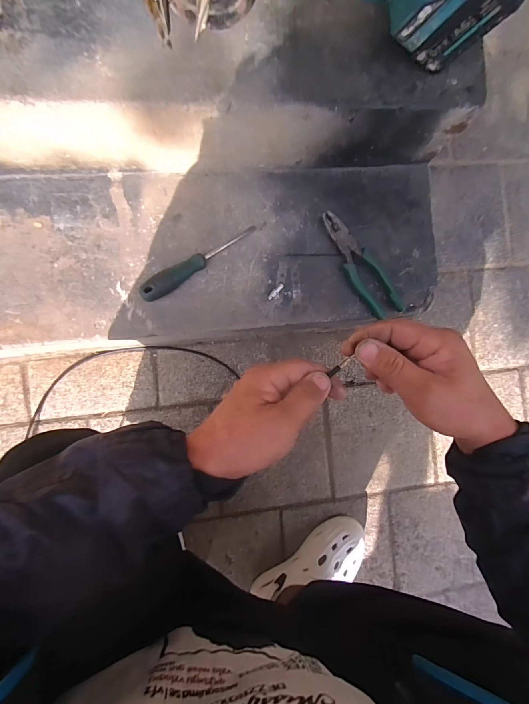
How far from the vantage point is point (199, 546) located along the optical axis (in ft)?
2.19

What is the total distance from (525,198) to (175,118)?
84.8 centimetres

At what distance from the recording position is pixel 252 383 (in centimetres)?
26.7

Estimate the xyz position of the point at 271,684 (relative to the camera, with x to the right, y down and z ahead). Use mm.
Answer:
(5, 238, 228)

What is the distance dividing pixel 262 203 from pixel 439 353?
1.264 feet

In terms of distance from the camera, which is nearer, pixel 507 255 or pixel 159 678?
pixel 159 678

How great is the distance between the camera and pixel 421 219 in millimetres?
558

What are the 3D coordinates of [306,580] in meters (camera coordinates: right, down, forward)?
(0.080, 0.439, 0.613)

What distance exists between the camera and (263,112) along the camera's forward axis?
0.40 meters

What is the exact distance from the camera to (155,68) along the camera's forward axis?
37.3 cm

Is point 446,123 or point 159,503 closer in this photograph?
point 159,503

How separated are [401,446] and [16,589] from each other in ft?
2.38

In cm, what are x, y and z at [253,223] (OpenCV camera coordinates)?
(-1.8, -21.1, 52.2)

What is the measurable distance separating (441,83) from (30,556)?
2.172ft

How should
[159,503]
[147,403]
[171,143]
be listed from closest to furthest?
[159,503] < [171,143] < [147,403]

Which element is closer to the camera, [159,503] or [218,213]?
[159,503]

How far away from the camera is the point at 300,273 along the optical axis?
0.53 meters

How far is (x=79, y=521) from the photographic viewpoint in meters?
0.23

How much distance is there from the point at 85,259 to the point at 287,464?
55.5cm

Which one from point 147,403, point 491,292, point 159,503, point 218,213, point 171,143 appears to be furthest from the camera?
point 491,292

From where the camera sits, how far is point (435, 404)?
26.1cm

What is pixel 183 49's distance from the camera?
0.38 meters

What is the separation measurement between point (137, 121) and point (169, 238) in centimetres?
15.1
